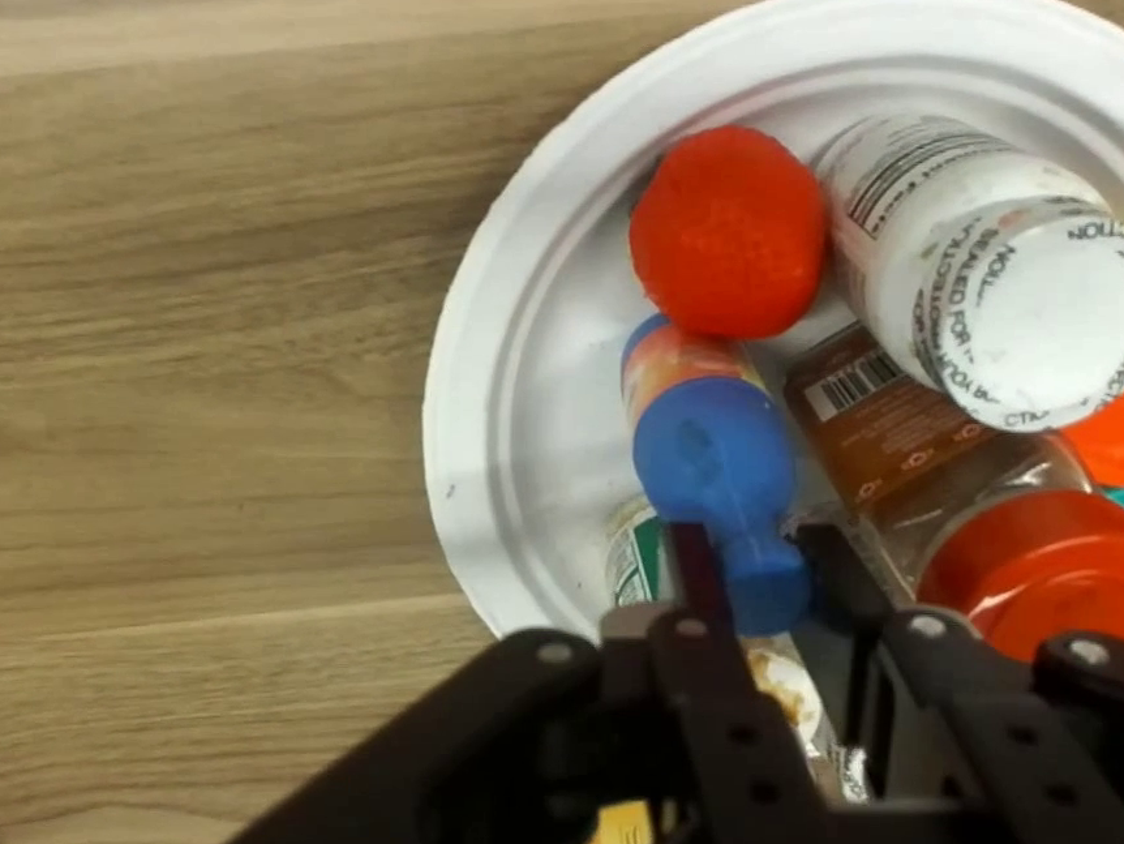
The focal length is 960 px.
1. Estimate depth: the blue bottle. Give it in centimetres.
Around 18.1 cm
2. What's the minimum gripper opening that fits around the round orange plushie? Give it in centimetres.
Around 4.2 cm
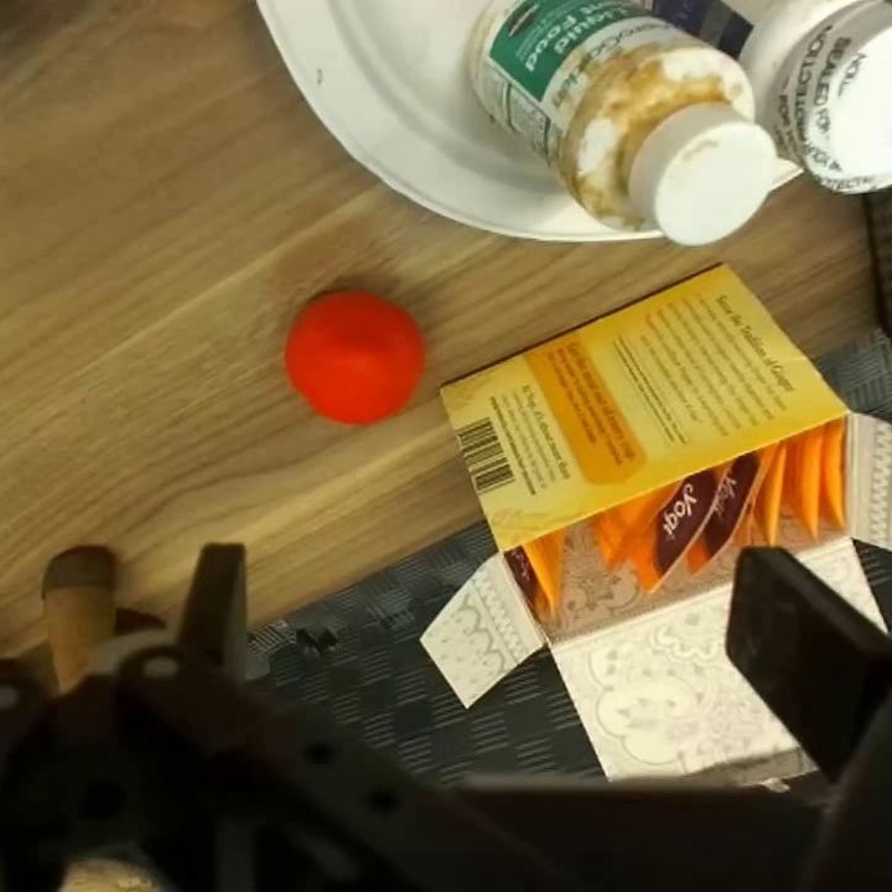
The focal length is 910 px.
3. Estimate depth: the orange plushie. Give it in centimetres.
Around 27.6 cm
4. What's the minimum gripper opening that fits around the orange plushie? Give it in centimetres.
Around 4.5 cm
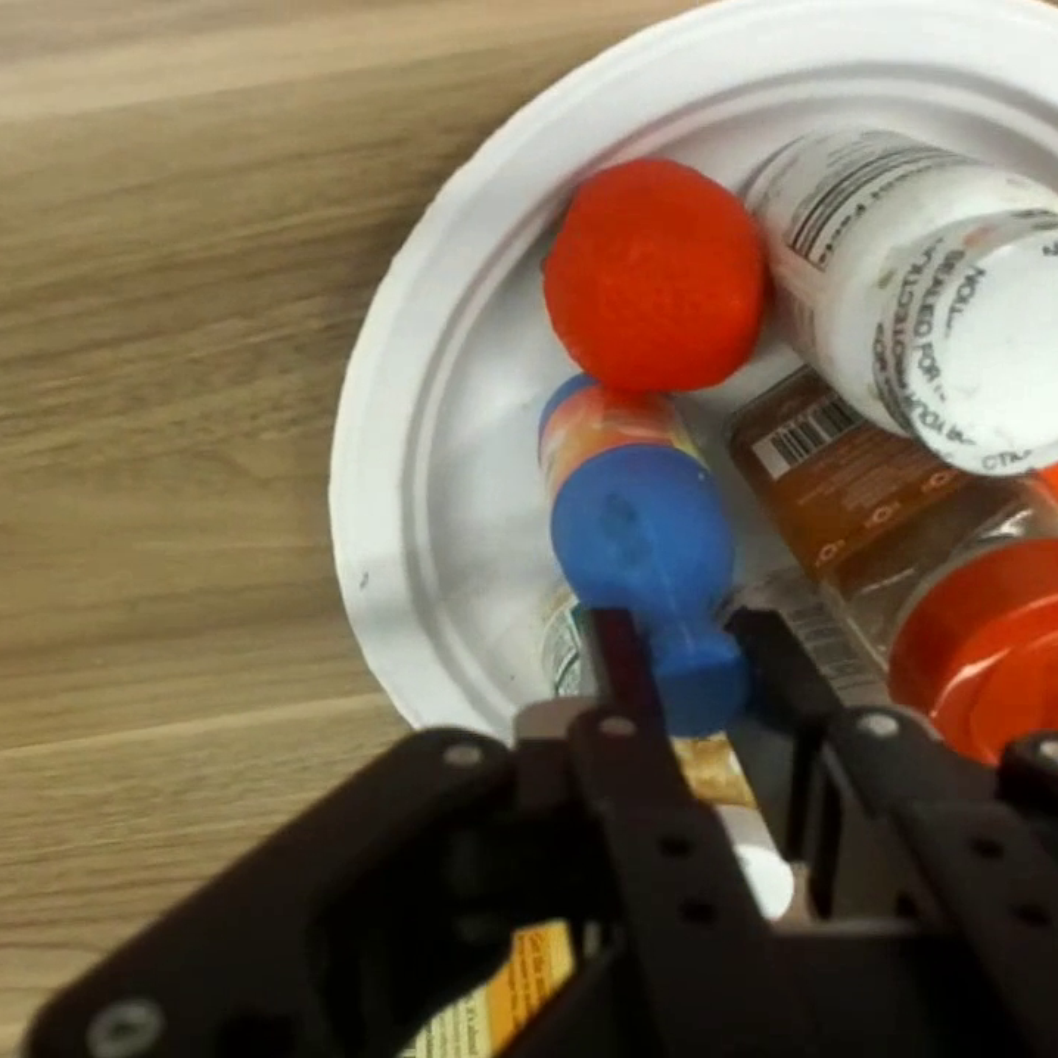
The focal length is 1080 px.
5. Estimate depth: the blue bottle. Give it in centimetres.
Around 18.1 cm
